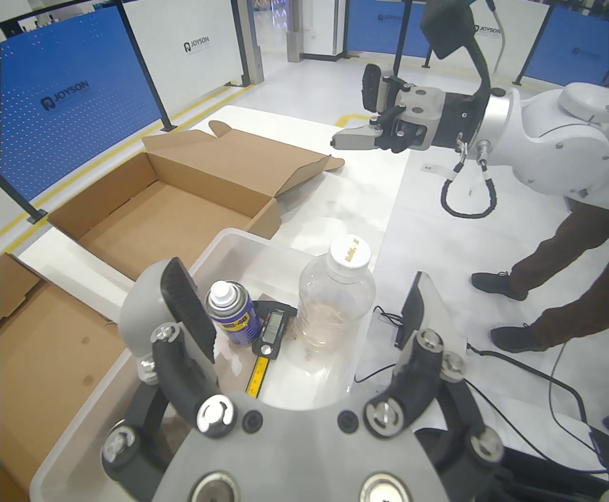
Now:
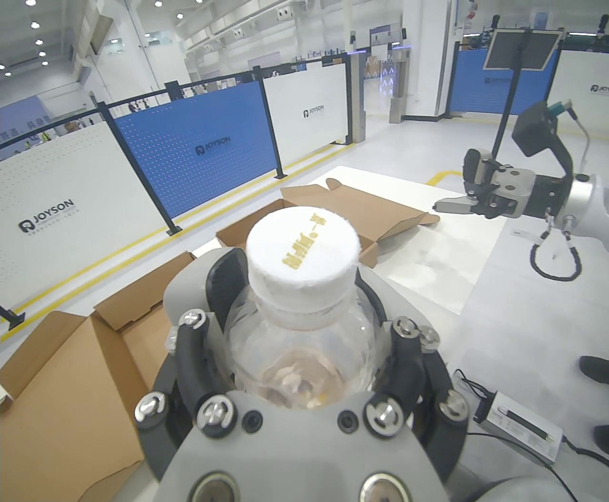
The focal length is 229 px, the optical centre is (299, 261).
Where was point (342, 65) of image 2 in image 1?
out of view
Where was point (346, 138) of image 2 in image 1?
[242, 78]
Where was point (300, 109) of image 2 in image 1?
[179, 41]
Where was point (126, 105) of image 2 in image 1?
out of view
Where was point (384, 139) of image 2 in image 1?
[284, 80]
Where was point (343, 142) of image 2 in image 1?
[240, 84]
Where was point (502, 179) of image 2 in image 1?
[407, 100]
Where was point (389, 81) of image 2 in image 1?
[282, 12]
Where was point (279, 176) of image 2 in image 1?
[166, 128]
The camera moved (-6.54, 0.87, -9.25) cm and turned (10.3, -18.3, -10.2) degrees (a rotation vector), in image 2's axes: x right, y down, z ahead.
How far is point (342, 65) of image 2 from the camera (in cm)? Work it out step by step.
Same point in image 1: out of view, so can't triangulate
Depth ~ 288.1 cm
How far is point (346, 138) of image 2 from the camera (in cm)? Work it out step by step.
Same point in image 1: (242, 78)
Lens distortion: too large to triangulate
Depth ~ 350.2 cm
